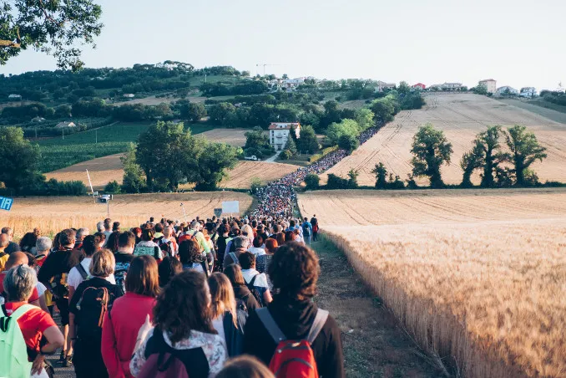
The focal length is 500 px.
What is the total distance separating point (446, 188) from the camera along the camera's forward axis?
209ft

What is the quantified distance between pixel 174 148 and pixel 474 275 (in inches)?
2426

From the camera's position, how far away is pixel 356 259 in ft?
44.5

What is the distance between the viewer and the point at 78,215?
96.0 ft

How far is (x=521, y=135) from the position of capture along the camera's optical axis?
2591 inches

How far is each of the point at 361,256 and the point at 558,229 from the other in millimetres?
12637

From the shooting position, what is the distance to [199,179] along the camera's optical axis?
68625 mm

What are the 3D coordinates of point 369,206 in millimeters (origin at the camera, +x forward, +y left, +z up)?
(51031, -8816, -1746)

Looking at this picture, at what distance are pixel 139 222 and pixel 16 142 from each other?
34863 millimetres

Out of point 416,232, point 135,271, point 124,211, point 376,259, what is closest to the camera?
point 135,271

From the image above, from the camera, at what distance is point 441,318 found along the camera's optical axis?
7.20 m

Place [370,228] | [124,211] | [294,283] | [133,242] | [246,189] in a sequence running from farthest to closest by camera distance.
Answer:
1. [246,189]
2. [124,211]
3. [370,228]
4. [133,242]
5. [294,283]

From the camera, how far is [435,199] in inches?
2188

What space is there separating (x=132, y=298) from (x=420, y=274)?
6.10 metres

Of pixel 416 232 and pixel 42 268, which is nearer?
pixel 42 268

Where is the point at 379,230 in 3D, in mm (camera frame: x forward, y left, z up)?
(24344, -4693, -2011)

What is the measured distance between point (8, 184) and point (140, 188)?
15.2 meters

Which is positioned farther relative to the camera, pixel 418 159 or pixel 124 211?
pixel 418 159

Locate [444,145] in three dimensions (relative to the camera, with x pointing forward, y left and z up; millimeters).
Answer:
(67688, -21863, 5819)

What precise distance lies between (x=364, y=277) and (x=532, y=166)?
69.4 m

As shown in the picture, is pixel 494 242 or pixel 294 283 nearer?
pixel 294 283

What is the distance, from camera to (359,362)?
759cm

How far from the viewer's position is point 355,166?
261 ft
